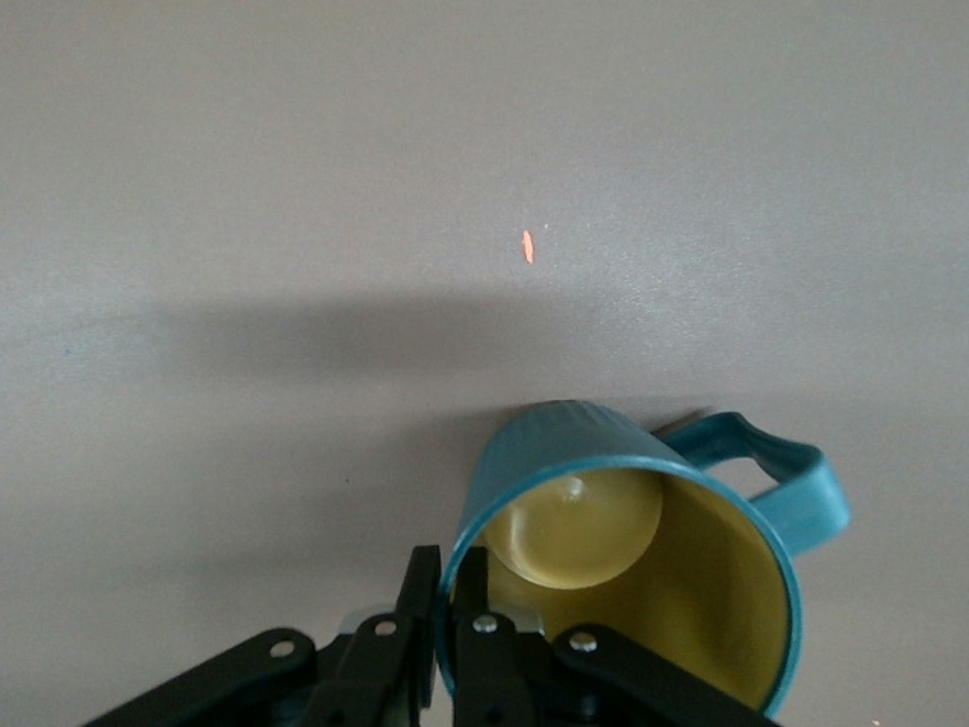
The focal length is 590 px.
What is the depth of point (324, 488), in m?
0.22
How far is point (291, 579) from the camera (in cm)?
22.8
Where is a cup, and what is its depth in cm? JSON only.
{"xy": [607, 526], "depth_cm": 20.9}
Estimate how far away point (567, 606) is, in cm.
20.2
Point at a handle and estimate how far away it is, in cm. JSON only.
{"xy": [806, 508], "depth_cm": 15.4}
